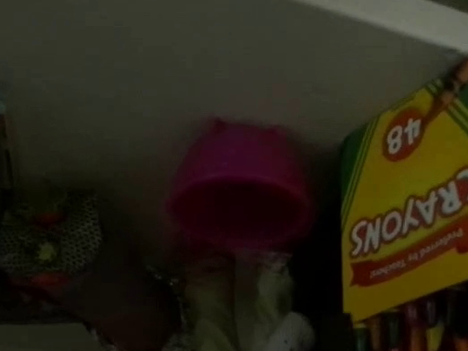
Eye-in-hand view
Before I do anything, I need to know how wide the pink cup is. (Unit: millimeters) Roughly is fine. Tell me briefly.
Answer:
The pink cup is approximately 54 millimeters in width.
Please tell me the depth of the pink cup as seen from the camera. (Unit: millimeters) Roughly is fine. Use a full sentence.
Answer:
Along the camera's viewing axis, the pink cup is 286 millimeters out.
